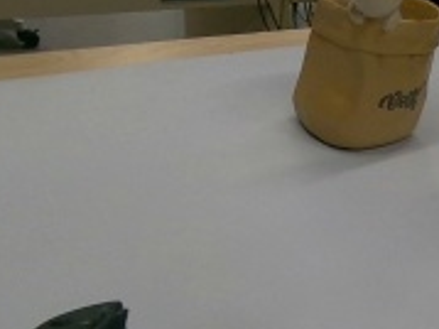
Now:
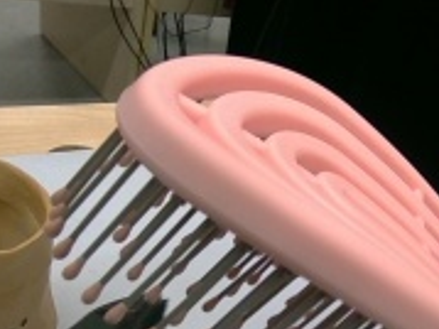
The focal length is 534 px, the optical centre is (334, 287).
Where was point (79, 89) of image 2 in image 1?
hidden
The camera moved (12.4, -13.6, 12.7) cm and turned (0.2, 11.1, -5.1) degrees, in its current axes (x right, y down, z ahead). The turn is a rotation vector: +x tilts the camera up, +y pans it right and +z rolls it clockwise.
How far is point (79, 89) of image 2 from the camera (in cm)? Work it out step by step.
In image 1: hidden, so can't triangulate
Depth ≈ 162.4 cm
